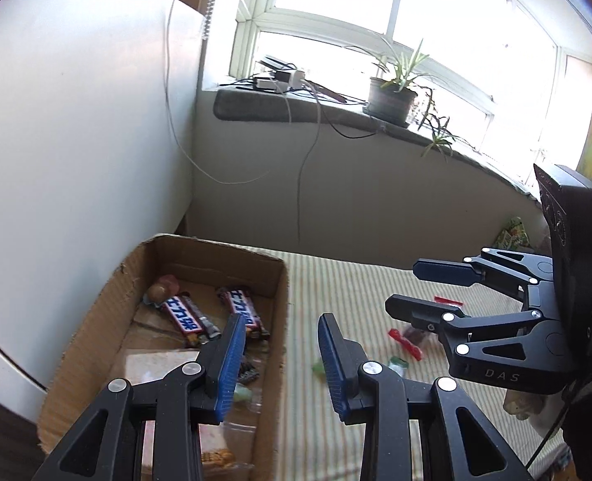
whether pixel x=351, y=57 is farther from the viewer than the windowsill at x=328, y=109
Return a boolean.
True
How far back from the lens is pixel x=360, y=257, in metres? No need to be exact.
0.81m from the camera.
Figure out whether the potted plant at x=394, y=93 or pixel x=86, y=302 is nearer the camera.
Pretty sure it's pixel x=86, y=302.
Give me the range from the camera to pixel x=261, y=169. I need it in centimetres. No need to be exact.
63cm or so.
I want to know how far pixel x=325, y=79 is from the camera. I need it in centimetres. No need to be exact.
114cm from the camera.
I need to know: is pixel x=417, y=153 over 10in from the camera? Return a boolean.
True
